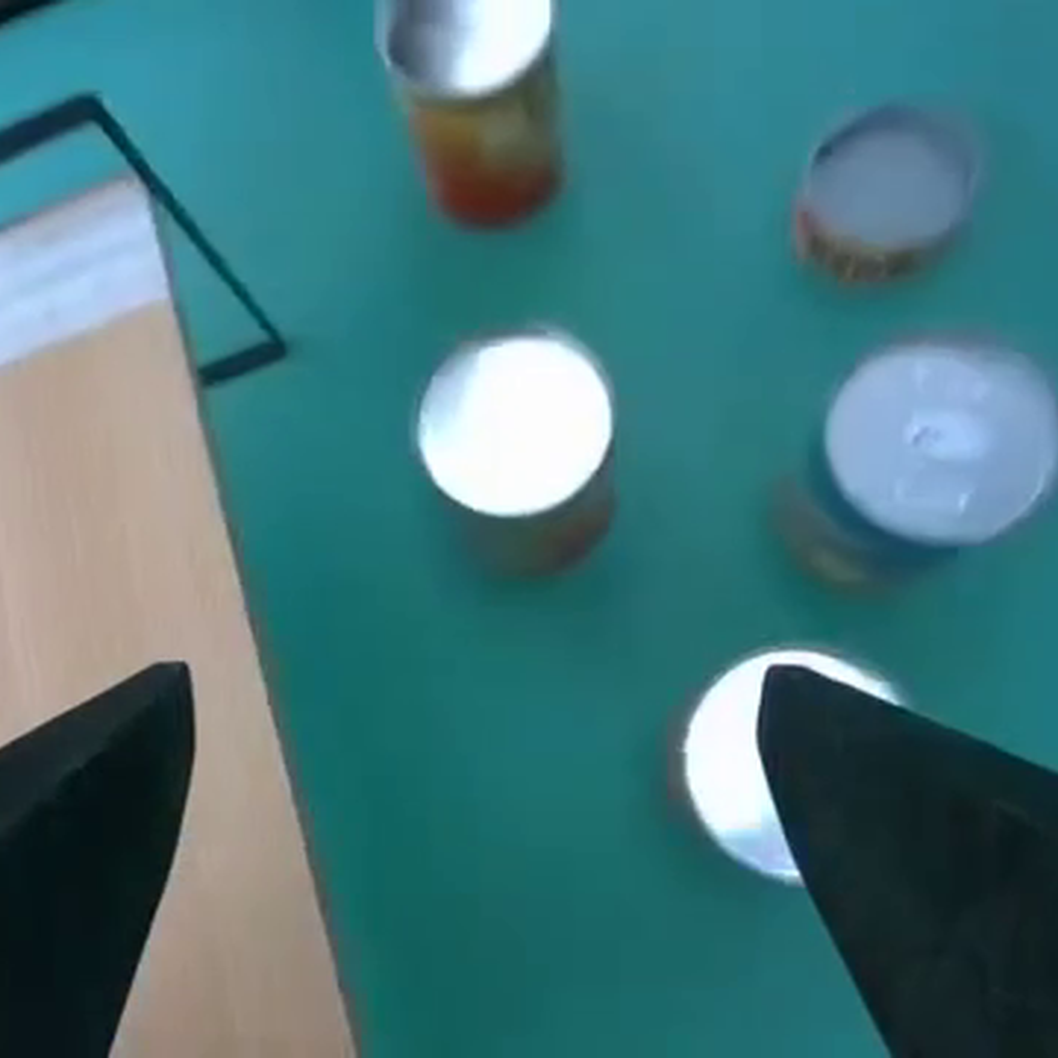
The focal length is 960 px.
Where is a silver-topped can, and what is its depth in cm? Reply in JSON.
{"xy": [944, 442], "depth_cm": 28.7}
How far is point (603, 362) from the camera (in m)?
0.411
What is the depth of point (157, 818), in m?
0.093
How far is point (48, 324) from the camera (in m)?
0.303
